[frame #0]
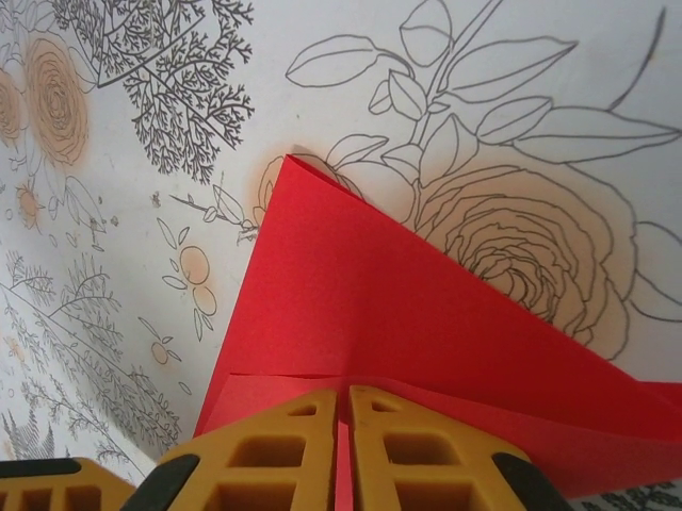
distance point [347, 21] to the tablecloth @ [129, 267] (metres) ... 0.104
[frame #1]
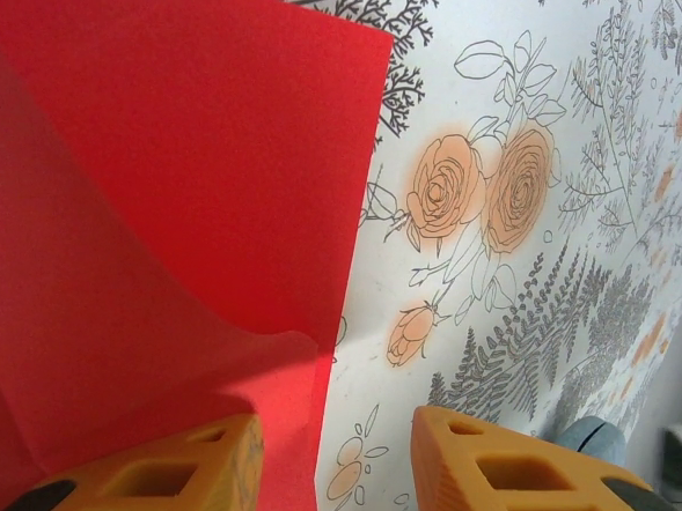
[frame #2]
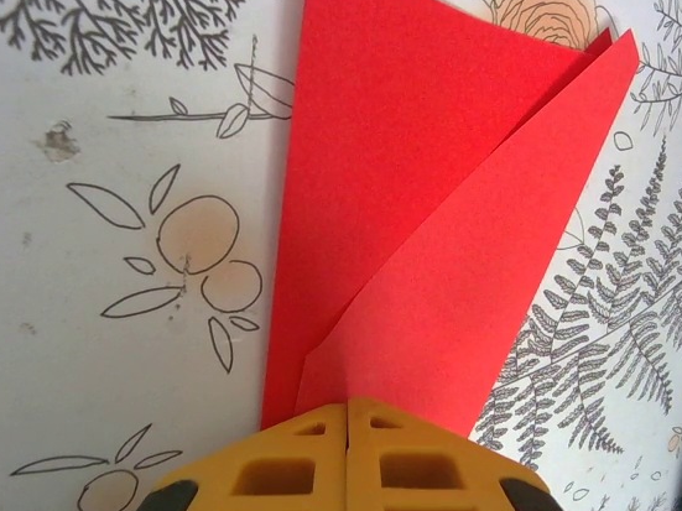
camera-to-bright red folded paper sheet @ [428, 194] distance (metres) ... 0.091
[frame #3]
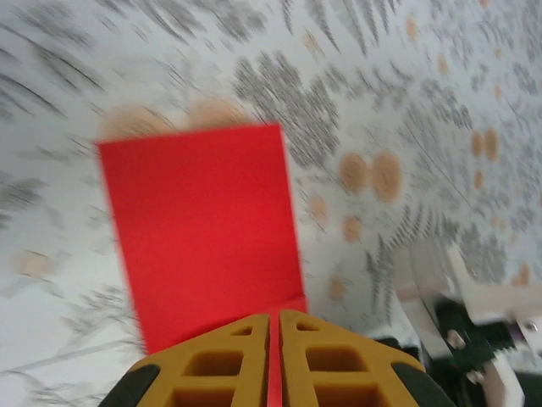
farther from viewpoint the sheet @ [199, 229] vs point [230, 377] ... sheet @ [199, 229]
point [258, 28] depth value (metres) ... 0.185
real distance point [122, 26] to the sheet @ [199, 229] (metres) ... 0.096
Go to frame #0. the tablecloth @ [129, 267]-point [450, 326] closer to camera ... point [450, 326]
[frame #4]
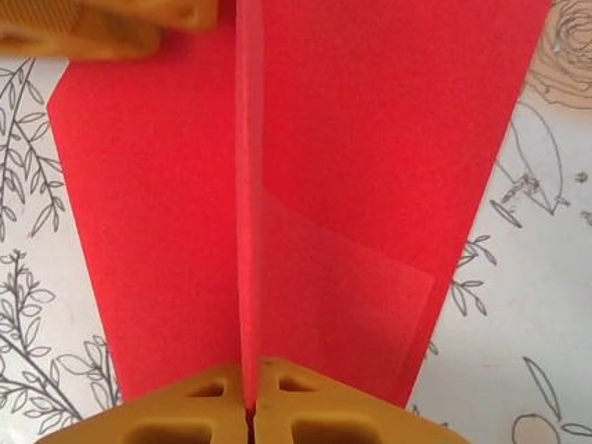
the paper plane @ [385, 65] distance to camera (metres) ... 0.123
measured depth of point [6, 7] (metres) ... 0.087
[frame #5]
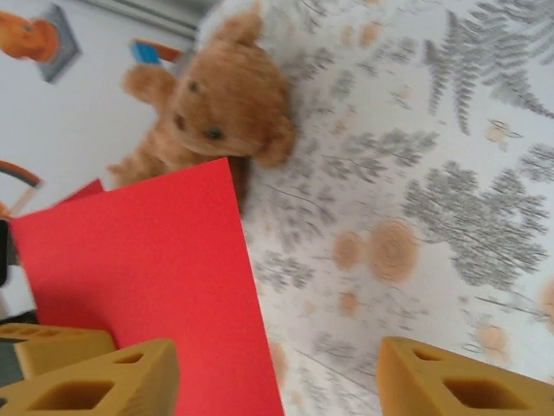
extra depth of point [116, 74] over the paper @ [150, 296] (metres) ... 0.496
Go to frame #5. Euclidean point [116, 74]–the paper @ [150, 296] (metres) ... 0.611
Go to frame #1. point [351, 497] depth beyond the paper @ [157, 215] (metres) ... 0.065
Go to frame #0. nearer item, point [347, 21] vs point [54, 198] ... point [347, 21]
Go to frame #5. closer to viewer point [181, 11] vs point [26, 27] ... point [26, 27]
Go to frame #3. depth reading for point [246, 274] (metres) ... 0.183
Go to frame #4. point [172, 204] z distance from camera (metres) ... 0.115
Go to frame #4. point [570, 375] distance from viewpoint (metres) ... 0.110
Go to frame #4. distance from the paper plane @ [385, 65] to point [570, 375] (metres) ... 0.073
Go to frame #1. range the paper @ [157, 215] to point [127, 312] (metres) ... 0.015
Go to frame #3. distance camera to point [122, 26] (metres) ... 0.142
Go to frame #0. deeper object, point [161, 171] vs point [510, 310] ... point [161, 171]
